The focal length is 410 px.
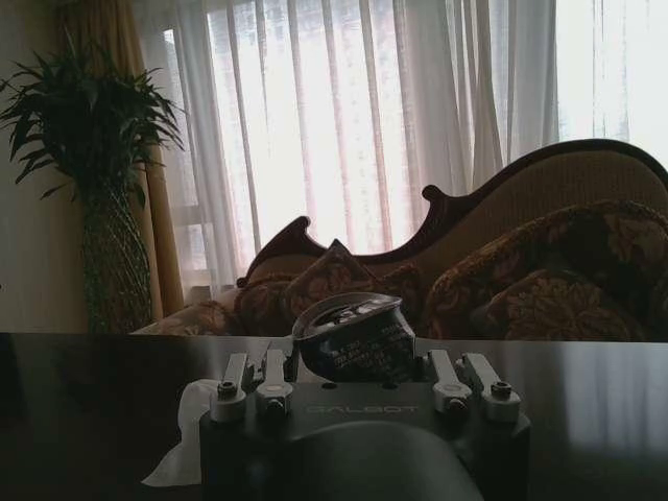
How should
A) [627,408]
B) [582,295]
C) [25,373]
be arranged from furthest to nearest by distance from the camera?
[582,295], [25,373], [627,408]

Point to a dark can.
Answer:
(354,336)

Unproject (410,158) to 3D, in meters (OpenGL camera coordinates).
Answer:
(0.428, 0.503, -2.157)

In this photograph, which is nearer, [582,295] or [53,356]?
[53,356]

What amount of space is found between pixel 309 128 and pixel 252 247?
31.25 inches

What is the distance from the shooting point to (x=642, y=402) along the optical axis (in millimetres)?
253

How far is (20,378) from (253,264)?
1421 millimetres

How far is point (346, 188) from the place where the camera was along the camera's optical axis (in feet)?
7.518

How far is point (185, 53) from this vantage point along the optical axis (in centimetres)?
247.5

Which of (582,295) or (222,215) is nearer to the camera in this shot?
(582,295)

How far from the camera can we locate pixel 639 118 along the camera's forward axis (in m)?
1.844

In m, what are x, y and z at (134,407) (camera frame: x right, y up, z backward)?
(-0.156, -0.123, -0.323)

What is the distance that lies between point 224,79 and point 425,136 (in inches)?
48.59

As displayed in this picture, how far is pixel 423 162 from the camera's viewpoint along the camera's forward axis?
214.6 centimetres

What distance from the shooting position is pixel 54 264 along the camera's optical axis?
2490 mm

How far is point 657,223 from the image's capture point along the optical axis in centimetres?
116.7

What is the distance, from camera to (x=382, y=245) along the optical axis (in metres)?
2.258

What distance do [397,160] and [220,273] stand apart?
1309 mm

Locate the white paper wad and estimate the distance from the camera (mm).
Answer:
[189, 439], 253 mm
